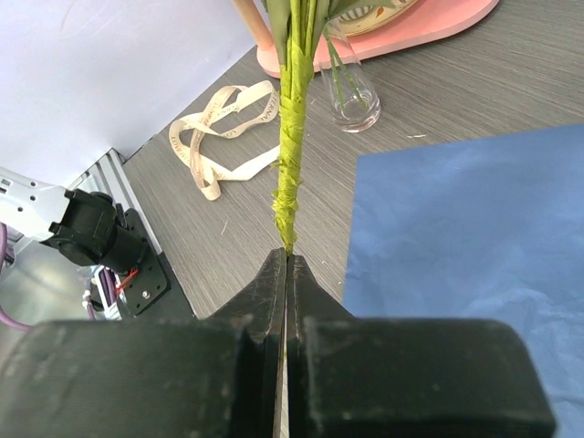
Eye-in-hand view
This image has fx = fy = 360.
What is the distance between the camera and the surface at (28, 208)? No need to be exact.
About 409 millimetres from the camera.

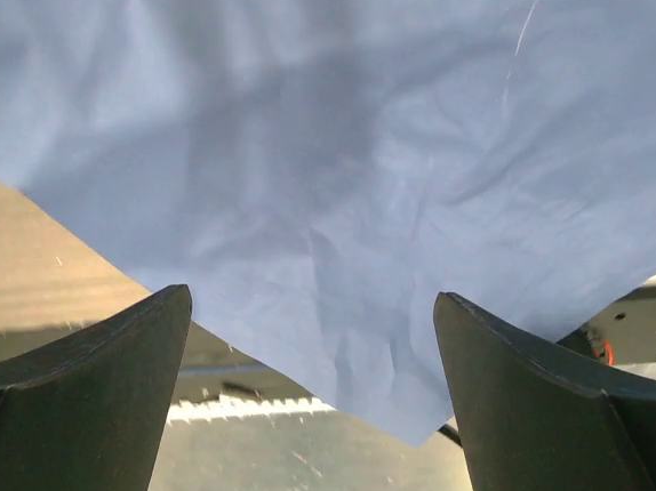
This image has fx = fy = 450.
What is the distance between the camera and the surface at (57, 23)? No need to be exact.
About 180 millimetres from the camera.

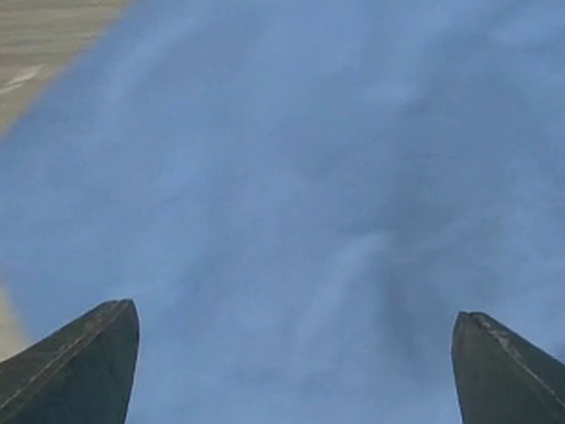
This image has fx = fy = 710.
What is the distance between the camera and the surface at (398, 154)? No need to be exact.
About 320 millimetres from the camera.

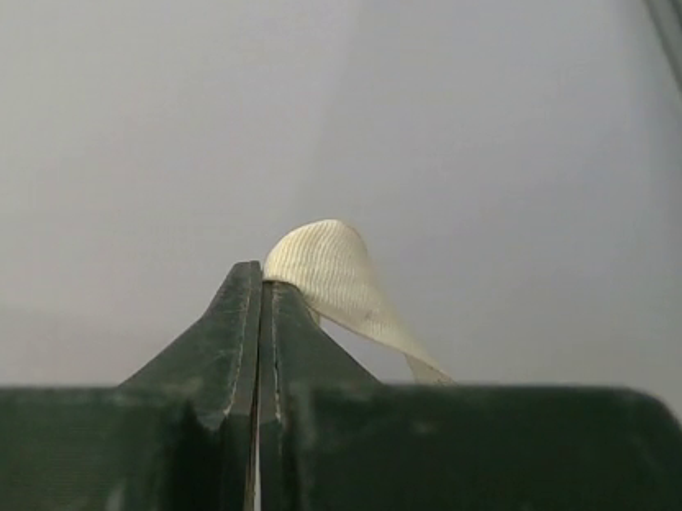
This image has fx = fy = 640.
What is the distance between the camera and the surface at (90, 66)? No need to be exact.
About 637 millimetres from the camera.

